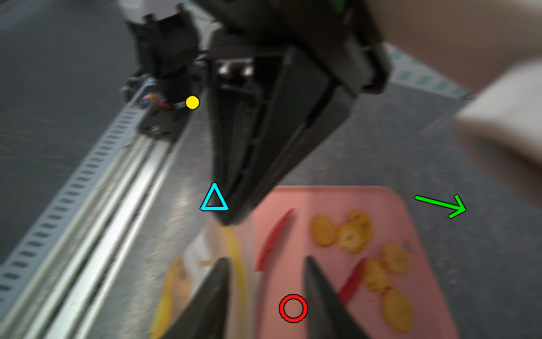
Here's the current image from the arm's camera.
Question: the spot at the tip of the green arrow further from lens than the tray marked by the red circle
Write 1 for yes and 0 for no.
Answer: 1

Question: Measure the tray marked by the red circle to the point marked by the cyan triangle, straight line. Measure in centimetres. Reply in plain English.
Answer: Looks like 21.4 centimetres.

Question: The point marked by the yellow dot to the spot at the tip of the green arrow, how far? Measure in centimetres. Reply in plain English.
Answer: Around 54.4 centimetres.

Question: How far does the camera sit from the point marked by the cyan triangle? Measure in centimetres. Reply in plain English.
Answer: 10.4 centimetres, roughly.

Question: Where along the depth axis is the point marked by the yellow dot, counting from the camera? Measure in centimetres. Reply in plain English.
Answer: Looks like 37.4 centimetres.

